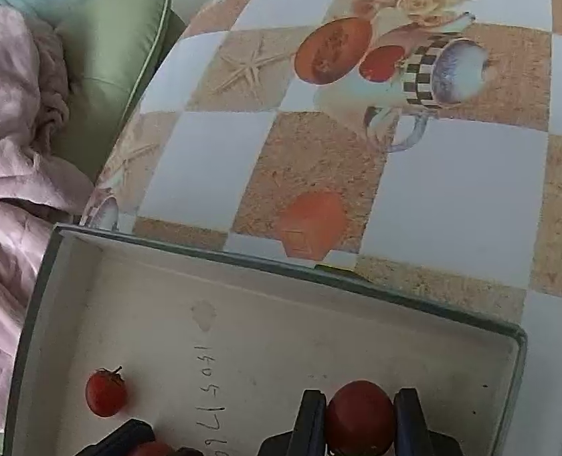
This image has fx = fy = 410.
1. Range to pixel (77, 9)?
It's 0.684 m away.
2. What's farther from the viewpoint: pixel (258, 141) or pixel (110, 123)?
Farther: pixel (110, 123)
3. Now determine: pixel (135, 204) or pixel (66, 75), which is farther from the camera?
Pixel (66, 75) is more distant.
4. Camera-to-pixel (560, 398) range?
It's about 0.098 m away.
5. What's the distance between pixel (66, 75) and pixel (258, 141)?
Just about 0.557 m.
